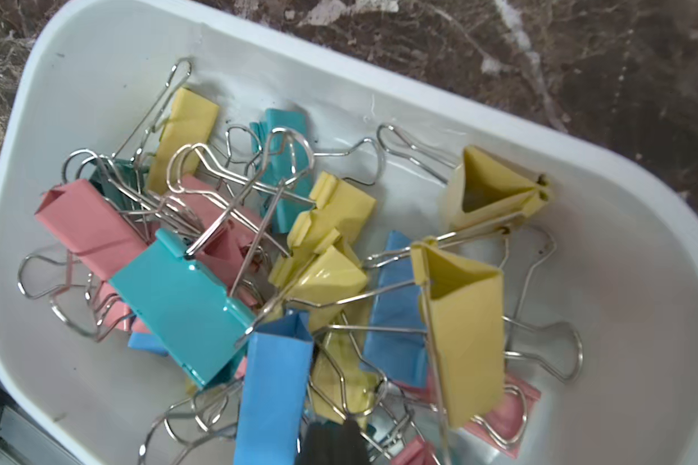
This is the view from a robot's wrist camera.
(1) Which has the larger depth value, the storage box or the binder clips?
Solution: The storage box
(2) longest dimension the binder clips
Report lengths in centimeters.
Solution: 4.9 centimetres
